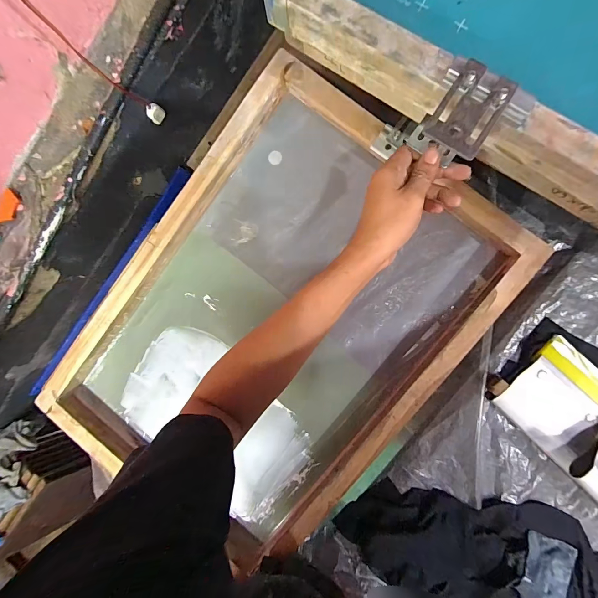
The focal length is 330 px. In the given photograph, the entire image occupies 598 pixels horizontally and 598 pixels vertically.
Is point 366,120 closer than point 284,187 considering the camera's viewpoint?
Yes

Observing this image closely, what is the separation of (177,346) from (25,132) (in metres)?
0.55

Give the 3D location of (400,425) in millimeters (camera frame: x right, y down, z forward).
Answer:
(142, 176, 455)

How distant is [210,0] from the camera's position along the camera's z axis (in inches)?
26.34

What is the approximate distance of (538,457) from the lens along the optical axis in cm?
46.9

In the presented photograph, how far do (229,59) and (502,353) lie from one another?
2.901 feet

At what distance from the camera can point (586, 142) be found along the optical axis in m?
0.29

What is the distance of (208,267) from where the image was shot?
1.713ft

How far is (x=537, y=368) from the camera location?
448 mm

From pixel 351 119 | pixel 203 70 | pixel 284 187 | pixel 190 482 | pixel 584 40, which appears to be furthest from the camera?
pixel 203 70

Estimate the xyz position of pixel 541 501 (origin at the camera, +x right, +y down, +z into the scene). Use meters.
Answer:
(0.349, 0.292, 0.471)

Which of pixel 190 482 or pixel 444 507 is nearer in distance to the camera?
pixel 190 482

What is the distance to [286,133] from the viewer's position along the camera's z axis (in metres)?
0.49

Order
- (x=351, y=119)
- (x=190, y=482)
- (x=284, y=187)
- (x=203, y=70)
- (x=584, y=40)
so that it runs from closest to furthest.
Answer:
1. (x=190, y=482)
2. (x=584, y=40)
3. (x=351, y=119)
4. (x=284, y=187)
5. (x=203, y=70)

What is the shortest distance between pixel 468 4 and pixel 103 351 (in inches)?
26.48

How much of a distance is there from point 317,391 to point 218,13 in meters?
0.81

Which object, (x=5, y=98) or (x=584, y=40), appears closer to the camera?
(x=584, y=40)

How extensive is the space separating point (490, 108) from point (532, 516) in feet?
1.78

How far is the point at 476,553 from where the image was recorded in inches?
18.82

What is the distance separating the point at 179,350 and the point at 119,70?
572mm

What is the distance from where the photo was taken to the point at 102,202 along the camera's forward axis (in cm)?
77.8

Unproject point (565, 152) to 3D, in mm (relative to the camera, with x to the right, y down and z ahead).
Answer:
(238, -131, 291)

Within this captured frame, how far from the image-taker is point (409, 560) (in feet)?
1.62
